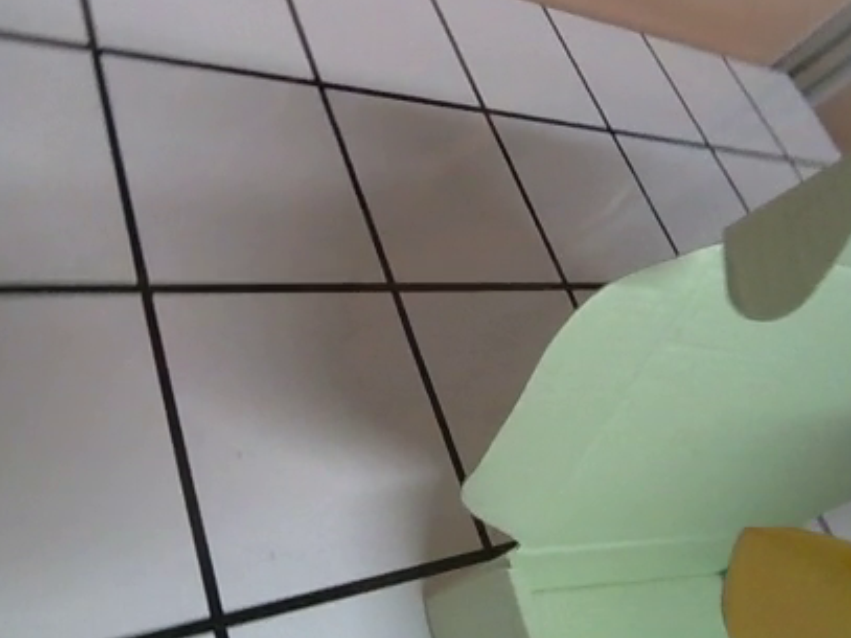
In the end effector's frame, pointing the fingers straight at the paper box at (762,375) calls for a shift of 11.6 centimetres to the right and 4.8 centimetres down.
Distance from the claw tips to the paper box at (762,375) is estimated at 16.7 centimetres.
